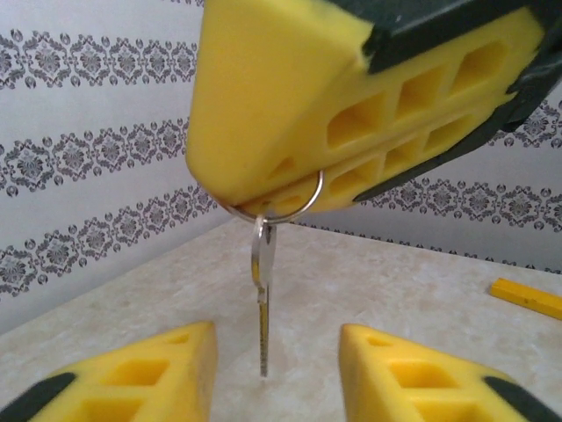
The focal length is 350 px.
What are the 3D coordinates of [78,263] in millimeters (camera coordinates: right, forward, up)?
(-307, 536, -77)

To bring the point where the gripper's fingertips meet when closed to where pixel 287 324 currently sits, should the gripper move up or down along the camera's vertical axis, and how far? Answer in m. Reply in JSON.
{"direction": "down", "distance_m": 0.104}

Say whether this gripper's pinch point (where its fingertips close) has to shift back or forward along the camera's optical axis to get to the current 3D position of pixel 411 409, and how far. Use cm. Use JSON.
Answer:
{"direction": "back", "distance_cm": 3.9}

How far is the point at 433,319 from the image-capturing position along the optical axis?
1.384ft

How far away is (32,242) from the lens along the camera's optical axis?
0.480 metres

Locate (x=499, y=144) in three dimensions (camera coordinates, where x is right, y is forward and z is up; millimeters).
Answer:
(361, 550, 111)

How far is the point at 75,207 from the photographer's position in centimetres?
52.4

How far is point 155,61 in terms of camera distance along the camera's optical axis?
599 mm

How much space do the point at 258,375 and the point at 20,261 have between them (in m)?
0.368

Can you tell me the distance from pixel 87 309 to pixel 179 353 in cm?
49.9

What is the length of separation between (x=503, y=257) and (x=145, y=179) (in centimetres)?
64.4

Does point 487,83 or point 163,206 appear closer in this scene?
point 487,83

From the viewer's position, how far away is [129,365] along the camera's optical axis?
0.234ft

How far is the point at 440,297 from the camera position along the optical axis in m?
0.462

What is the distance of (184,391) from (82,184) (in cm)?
54.5

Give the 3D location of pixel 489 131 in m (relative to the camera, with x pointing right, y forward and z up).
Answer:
(0.050, 0.080, 0.019)

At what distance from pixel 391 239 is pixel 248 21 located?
0.703 m

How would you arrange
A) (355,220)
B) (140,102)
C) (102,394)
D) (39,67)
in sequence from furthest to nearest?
(355,220) → (140,102) → (39,67) → (102,394)

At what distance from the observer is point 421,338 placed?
392 millimetres

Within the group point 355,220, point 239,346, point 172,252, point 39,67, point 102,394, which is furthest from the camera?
point 355,220

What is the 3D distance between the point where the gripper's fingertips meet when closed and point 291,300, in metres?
0.397

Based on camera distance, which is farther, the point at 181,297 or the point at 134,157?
the point at 134,157

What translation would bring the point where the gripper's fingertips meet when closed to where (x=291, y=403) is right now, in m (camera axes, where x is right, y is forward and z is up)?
(0.014, 0.230, -0.144)

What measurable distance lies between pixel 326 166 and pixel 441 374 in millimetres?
47

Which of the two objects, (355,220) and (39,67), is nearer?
(39,67)

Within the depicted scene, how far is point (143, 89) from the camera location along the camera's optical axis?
58.9cm

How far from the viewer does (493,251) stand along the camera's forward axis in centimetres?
60.1
